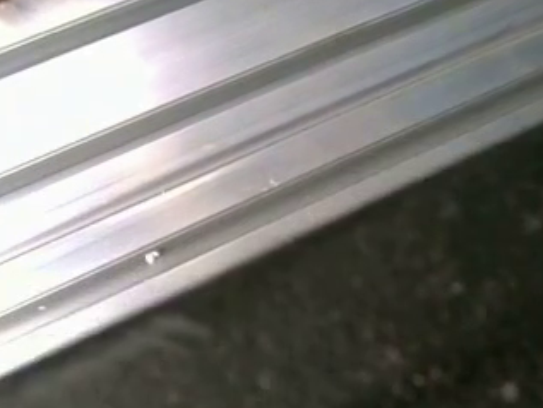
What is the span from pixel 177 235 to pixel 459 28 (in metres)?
0.116

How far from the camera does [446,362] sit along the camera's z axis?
0.028 meters

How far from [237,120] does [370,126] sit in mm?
42

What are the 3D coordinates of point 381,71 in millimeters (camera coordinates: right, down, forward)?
(36, -43, 223)

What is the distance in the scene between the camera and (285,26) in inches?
8.99

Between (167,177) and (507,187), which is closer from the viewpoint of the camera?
(507,187)

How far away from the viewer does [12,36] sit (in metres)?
0.226

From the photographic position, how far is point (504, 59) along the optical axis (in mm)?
224

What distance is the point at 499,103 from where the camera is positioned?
218 mm

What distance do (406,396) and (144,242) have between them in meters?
0.182

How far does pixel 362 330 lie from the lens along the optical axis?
1.11 inches

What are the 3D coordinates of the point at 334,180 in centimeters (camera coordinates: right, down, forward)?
(2.0, -0.7, 21.0)

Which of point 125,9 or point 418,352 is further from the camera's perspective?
point 125,9

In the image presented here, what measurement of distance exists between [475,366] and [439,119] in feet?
0.646

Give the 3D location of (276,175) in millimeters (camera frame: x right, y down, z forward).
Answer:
(2, -8, 211)

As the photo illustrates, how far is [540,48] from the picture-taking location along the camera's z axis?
22.5 centimetres

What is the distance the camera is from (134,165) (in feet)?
0.699

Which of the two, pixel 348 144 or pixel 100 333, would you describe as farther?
pixel 348 144

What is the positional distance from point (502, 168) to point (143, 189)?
187mm

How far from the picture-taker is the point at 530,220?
0.029m

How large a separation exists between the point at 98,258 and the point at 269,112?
69 millimetres
